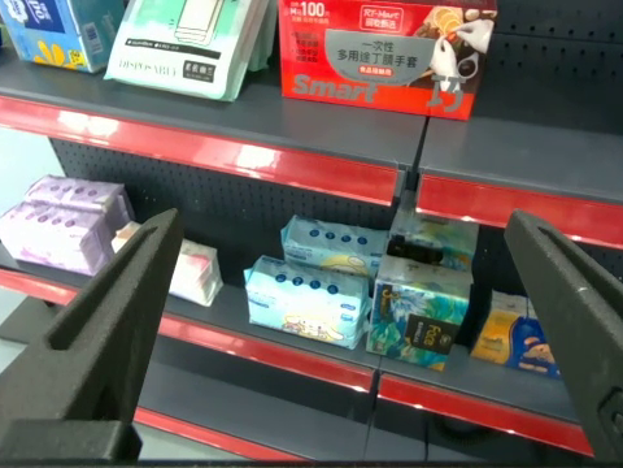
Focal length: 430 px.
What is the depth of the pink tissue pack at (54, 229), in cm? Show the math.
True size ≈ 11.1 cm
Edges: (49, 265), (58, 207)
Size in pixels = √((58 − 49)² + (265 − 207)²) = 59 px
Distance = focal length × true size ÷ size in pixels = 430 × 11.1 ÷ 59 = 80.9 cm
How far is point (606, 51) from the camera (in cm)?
56.9
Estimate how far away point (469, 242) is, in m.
0.659
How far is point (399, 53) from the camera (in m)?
0.480
